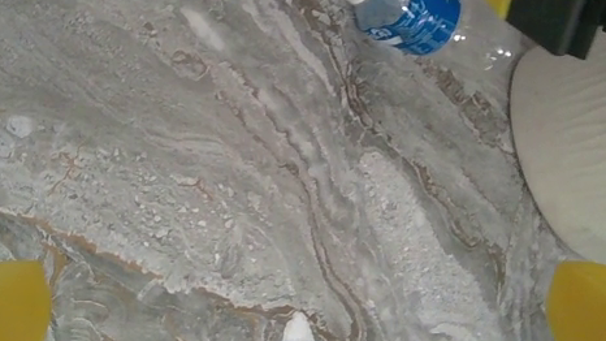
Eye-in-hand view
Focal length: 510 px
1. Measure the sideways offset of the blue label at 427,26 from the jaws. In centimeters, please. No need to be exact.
Right: 9 cm
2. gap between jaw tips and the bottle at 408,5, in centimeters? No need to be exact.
27 cm
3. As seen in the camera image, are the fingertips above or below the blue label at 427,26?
Below
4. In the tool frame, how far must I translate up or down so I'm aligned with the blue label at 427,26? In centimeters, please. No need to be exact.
Down: 3 cm
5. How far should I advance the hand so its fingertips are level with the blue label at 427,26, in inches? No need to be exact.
11 in
